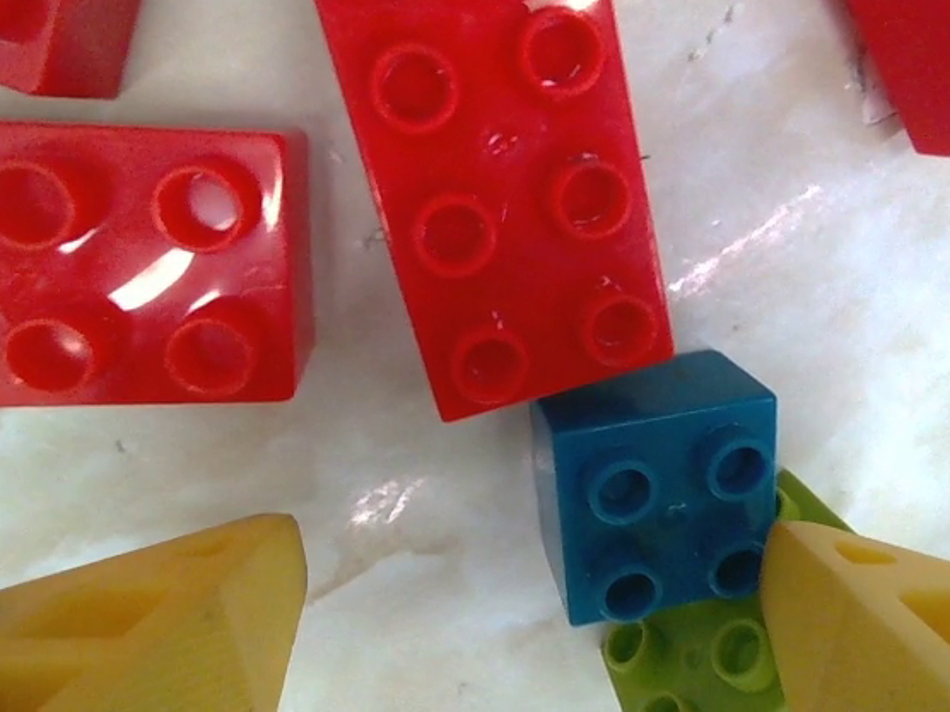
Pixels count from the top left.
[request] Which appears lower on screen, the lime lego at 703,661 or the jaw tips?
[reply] the lime lego at 703,661
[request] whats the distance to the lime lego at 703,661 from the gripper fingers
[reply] 3.2cm
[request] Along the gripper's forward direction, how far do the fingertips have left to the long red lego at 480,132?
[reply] 0.7cm
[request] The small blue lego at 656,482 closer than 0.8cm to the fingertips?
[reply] no
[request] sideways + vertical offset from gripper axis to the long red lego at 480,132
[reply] left: 0.6cm and up: 5.7cm
